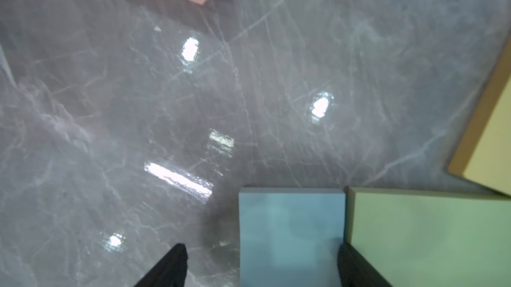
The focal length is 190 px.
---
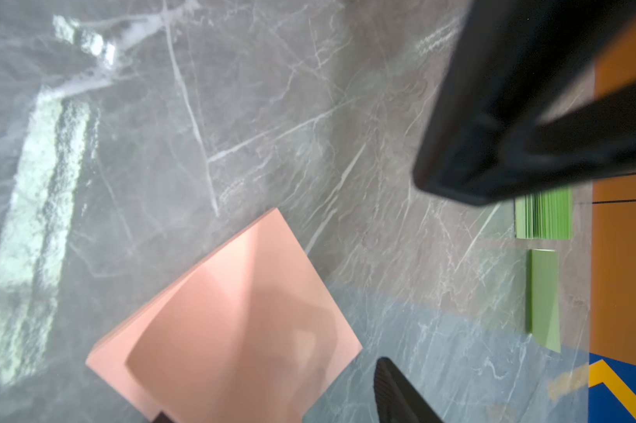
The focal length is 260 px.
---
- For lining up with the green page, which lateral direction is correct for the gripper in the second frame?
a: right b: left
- a
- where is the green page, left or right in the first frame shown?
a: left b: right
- b
